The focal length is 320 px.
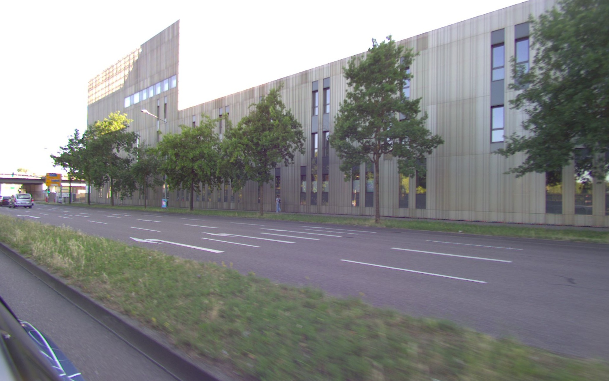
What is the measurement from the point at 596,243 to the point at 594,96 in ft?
16.4

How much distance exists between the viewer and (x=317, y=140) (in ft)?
96.8

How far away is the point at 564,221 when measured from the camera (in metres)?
18.1

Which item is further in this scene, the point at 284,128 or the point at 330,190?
the point at 330,190

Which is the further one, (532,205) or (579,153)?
(532,205)

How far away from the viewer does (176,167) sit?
1096 inches

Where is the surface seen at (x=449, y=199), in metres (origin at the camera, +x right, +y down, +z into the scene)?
(10.45, 0.69, 22.01)

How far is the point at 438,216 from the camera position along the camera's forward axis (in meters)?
22.5

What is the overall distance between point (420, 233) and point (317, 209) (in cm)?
1509

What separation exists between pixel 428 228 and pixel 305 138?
1346 cm

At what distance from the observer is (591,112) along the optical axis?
11699 millimetres

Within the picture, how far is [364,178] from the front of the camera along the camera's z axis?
26.4 metres

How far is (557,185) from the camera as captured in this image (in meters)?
18.5

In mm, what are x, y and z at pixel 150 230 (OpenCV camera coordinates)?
(-6309, 1690, 13401)

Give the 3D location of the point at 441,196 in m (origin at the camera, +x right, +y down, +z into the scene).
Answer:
(10.01, 0.47, 22.42)

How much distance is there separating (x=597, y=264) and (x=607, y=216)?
13376 mm

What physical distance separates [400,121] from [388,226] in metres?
5.48

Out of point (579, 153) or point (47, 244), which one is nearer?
point (47, 244)

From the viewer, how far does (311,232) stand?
551 inches

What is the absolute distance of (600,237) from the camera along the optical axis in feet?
40.8

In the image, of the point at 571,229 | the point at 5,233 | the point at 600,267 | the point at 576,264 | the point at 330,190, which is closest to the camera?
the point at 600,267

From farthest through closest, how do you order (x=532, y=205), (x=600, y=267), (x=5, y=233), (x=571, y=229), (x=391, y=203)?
(x=391, y=203), (x=532, y=205), (x=571, y=229), (x=5, y=233), (x=600, y=267)

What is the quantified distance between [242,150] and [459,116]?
15.2 meters
